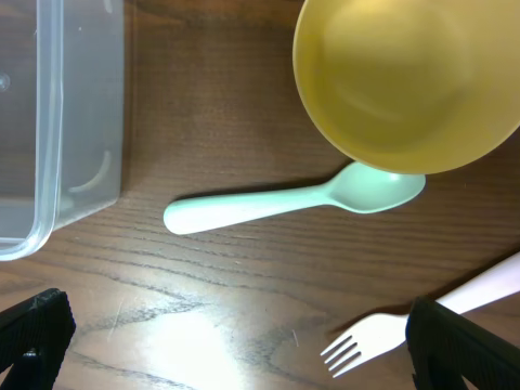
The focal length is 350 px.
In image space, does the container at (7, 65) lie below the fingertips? No
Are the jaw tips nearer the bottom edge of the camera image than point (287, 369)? No
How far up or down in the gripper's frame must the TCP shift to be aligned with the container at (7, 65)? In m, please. 0.05 m up
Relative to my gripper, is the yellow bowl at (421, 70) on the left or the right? Right
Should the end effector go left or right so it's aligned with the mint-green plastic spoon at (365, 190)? Right
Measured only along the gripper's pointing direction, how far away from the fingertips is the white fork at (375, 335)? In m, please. Around 0.09 m
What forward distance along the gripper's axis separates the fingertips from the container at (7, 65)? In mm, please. Around 177 mm
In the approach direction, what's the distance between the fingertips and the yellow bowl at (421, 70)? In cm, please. Around 15 cm
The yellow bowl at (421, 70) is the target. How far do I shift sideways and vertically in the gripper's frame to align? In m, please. 0.11 m to the right / 0.05 m up
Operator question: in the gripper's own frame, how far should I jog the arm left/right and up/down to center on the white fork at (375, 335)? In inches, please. 4 in to the right / 4 in down
